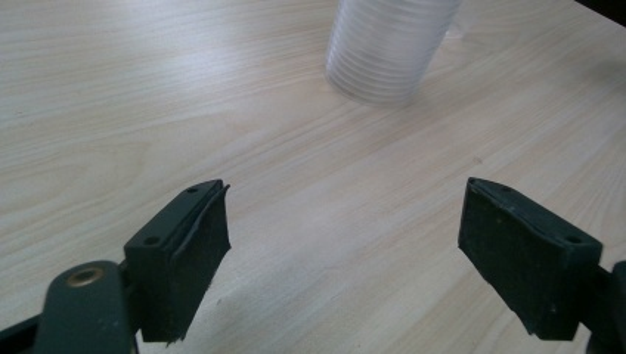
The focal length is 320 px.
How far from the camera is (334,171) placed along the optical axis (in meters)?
0.18

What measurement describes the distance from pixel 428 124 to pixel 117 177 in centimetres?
19.1

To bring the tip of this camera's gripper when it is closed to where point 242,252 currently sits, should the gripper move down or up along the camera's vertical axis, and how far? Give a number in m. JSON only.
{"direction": "down", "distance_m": 0.027}

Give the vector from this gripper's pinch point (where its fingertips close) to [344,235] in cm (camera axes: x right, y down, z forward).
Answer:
(0.6, 2.1, 4.5)

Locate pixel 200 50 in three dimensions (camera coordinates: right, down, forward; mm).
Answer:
(-79, -89, 224)

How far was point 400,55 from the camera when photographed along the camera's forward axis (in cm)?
19.2

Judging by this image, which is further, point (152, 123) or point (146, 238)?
point (152, 123)

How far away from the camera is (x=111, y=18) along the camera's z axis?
0.747 ft

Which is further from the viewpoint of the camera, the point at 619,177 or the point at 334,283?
the point at 619,177

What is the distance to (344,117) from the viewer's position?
8.24 inches

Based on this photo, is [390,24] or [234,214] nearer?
[234,214]

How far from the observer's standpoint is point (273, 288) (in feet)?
0.45

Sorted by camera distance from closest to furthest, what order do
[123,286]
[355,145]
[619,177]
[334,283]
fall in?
1. [123,286]
2. [334,283]
3. [355,145]
4. [619,177]

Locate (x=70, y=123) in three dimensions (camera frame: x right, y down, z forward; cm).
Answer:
(-12.9, -2.9, 16.8)

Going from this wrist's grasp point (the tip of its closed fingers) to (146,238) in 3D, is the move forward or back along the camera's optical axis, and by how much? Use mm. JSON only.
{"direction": "back", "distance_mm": 47}

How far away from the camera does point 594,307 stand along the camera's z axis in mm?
62

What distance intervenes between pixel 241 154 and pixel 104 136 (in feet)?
0.23

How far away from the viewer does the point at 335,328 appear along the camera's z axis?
132 mm

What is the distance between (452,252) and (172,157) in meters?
0.15

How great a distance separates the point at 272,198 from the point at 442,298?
0.307 ft

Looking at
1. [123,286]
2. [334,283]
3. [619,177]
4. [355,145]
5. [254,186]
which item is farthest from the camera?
[619,177]

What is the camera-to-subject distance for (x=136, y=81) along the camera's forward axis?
7.67 inches

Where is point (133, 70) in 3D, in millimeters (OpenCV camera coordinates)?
(-113, -68, 201)

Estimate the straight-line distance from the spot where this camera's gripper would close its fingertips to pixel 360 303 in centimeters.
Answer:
5.5

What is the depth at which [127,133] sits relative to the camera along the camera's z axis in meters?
0.17

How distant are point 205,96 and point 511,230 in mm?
179

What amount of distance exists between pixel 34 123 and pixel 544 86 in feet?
1.22
